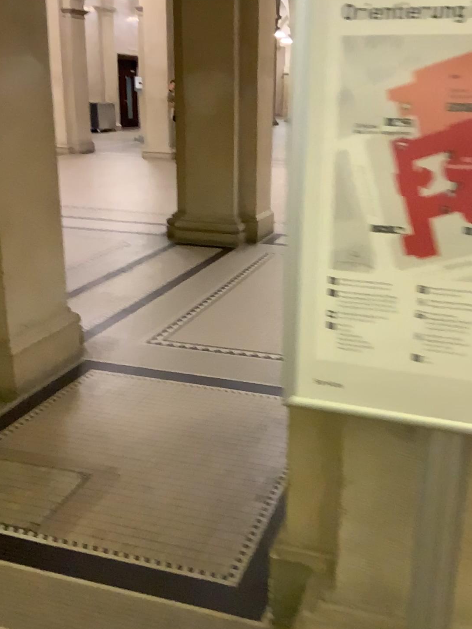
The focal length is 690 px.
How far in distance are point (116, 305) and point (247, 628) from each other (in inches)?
127

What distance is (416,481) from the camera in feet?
5.23

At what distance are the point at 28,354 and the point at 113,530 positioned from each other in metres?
1.43

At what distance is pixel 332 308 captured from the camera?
4.09 feet

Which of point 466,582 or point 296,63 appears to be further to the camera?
point 466,582

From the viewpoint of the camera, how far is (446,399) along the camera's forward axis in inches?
47.9

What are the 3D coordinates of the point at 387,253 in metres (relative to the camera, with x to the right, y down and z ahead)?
(0.26, -0.11, 1.18)

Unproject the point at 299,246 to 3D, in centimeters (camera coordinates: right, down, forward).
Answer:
(11, -12, 125)

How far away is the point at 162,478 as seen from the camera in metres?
2.85

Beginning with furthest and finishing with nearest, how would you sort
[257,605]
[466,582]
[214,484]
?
[214,484], [257,605], [466,582]

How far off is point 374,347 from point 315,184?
0.31 m

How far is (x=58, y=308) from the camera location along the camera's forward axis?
3.93 metres

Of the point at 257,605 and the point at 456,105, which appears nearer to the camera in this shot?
the point at 456,105

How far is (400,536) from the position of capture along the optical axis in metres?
1.68

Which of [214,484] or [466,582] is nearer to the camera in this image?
[466,582]

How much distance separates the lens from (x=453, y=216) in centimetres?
112

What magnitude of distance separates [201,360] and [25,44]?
6.24 ft

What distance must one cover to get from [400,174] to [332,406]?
0.45 m

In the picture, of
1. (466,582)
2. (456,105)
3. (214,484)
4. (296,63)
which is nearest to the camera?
(456,105)

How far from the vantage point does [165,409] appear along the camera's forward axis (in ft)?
11.4

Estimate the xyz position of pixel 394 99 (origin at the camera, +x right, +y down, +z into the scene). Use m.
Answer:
(0.25, -0.35, 1.10)

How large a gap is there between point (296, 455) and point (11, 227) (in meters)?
2.17

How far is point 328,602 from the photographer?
5.93ft
